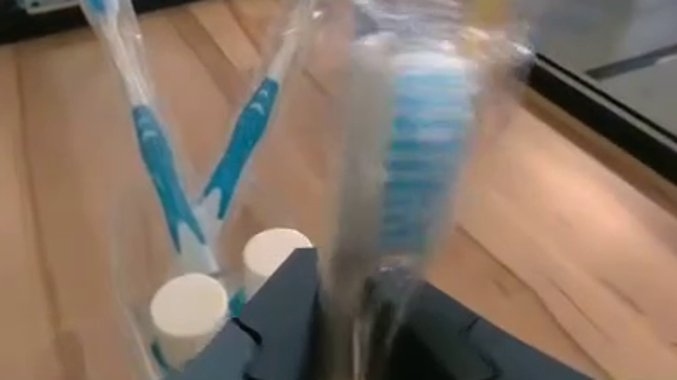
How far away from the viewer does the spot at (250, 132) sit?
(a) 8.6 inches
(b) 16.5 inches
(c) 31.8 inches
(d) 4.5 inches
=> a
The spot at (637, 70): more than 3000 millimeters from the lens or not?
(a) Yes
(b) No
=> b
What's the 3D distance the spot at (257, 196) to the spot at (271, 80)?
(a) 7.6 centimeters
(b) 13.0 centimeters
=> b
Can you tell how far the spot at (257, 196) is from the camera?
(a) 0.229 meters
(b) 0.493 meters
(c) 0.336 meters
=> c
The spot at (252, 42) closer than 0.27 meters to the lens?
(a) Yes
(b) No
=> b
